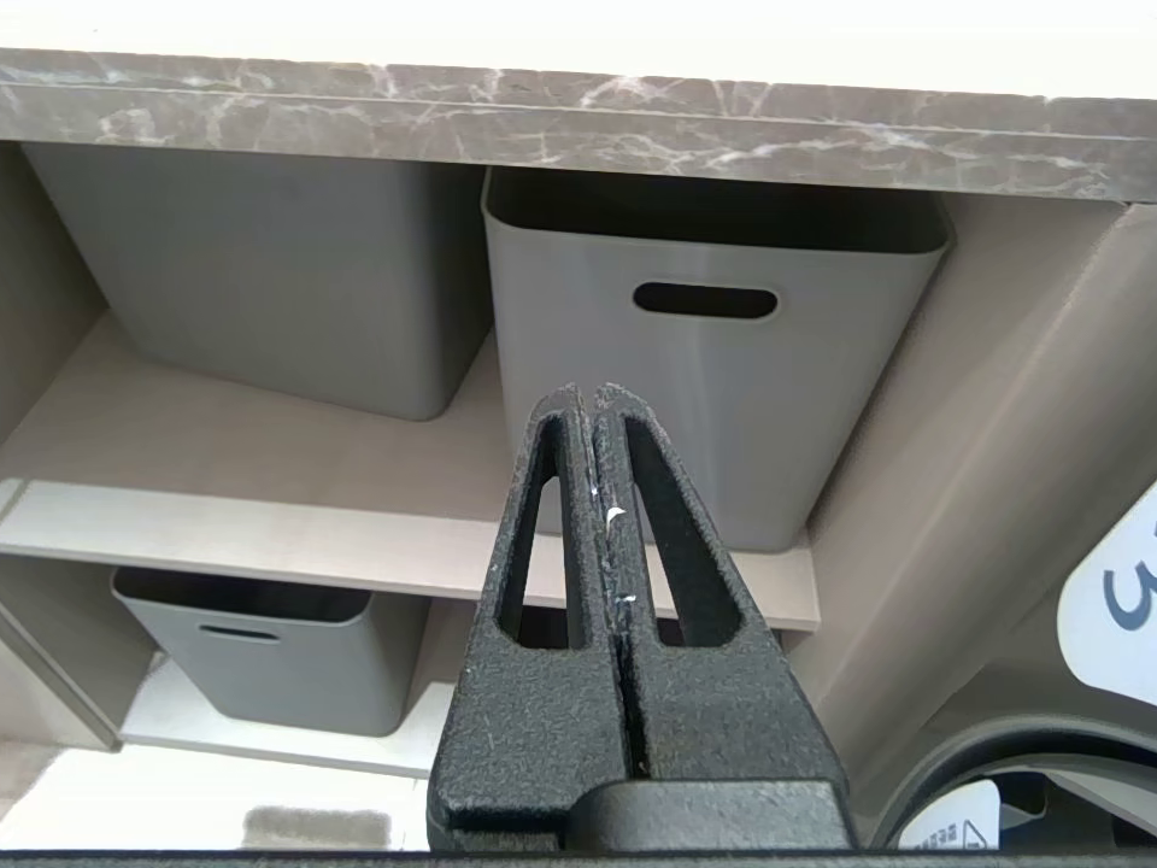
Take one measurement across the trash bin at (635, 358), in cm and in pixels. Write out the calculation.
True size ≈ 23.4 cm
Edge pixels: (499, 350), (879, 373)
Size in pixels = √((879 − 499)² + (373 − 350)²) = 381 px
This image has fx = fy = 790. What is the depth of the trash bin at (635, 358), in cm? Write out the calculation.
Depth = focal length × true size ÷ size in pixels = 790 × 23.4 ÷ 381 = 48.5 cm
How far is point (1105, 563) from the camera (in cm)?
28.6
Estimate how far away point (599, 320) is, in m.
0.463
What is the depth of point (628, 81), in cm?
27.0
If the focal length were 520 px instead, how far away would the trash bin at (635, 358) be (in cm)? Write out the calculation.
Depth = focal length × true size ÷ size in pixels = 520 × 23.4 ÷ 381 = 31.9 cm
